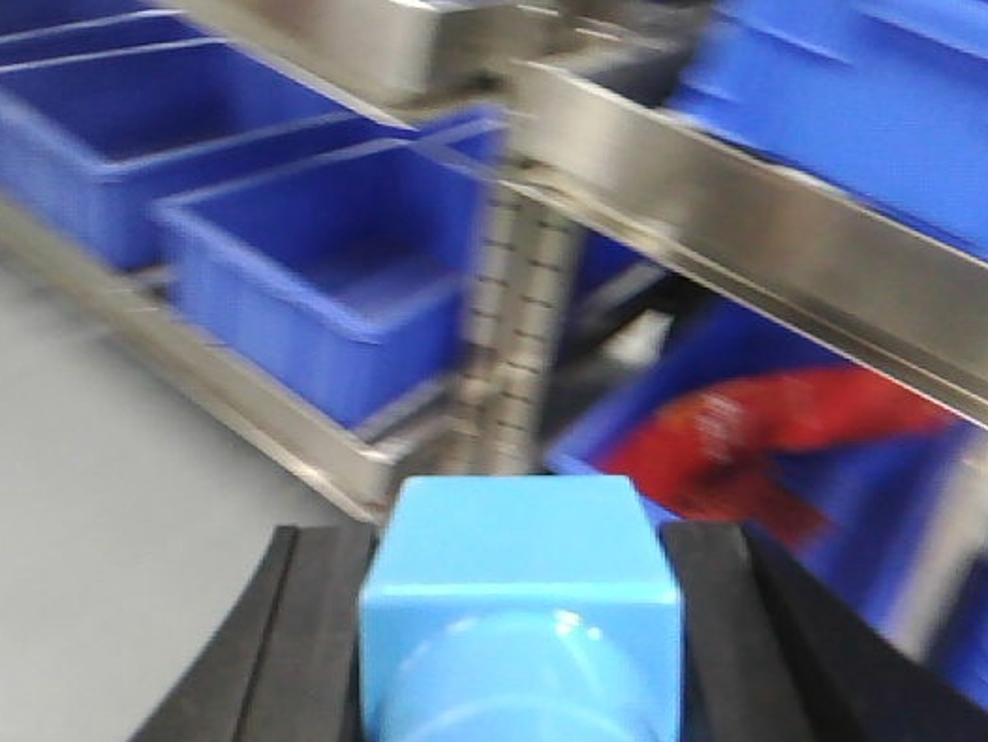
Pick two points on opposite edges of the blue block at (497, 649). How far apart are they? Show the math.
Actual size ≈ 3.3 cm
Edge pixels: (361, 649), (680, 649)
Apparent size = 680 − 361 = 319 px
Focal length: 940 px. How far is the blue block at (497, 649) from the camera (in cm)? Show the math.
Distance = focal length × actual size / apparent size = 940 × 3.3 / 319 = 9.7 cm
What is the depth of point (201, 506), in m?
1.495
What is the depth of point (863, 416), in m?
1.179
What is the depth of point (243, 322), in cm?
122.0
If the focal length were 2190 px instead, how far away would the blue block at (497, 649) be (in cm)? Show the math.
Distance = focal length × actual size / apparent size = 2190 × 3.3 / 319 = 22.7 cm
